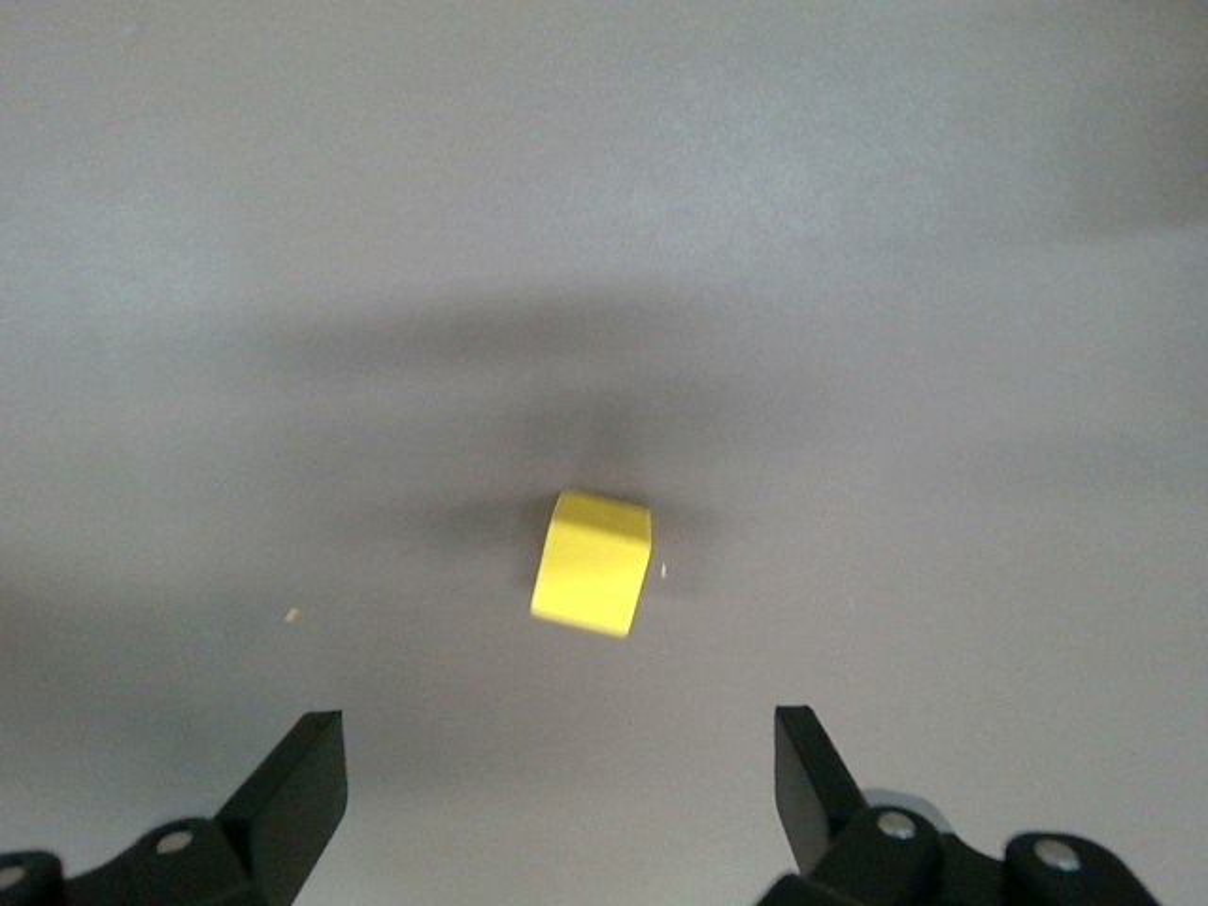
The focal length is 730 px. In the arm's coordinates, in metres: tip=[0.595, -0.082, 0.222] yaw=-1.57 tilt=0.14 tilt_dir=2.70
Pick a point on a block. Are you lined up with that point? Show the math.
Block: pixel (597, 542)
Spot straight below the gripper: (610, 464)
Gap right in the image ~ -0.004 m
Gap up in the image ~ -0.026 m
Image right, in the arm's axes = (cos(yaw), sin(yaw)) = (cos(-1.57), sin(-1.57)) = (0.001, -1.000)
Image up, in the arm's axes = (-sin(yaw), cos(yaw)) = (1.000, 0.001)
Move = gap right * image right + gap up * image up = -0.004 * (0.001, -1.000) + (-0.026) * (1.000, 0.001) = (-0.026, 0.004) m
Goal = tip + move = (0.595, -0.082) + (-0.026, 0.004) = (0.569, -0.078) m
Distance to move = sqrt((-0.026)**2 + 0.004**2) = 0.026 m
Lined up (within 0.02 m)? 0.026 >= 0.02, so no
